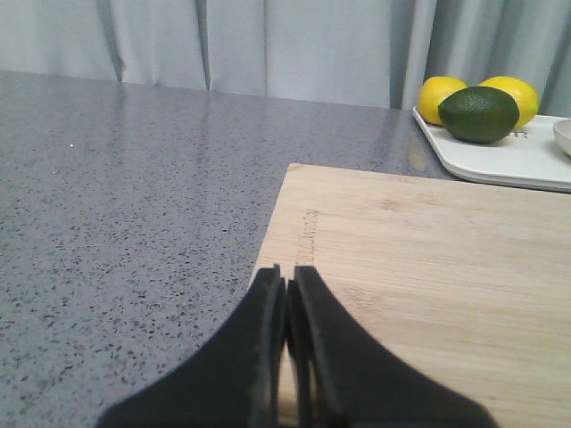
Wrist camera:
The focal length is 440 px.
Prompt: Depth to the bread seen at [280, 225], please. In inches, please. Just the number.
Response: not in frame

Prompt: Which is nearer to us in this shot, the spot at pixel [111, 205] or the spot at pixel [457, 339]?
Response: spot at pixel [457, 339]

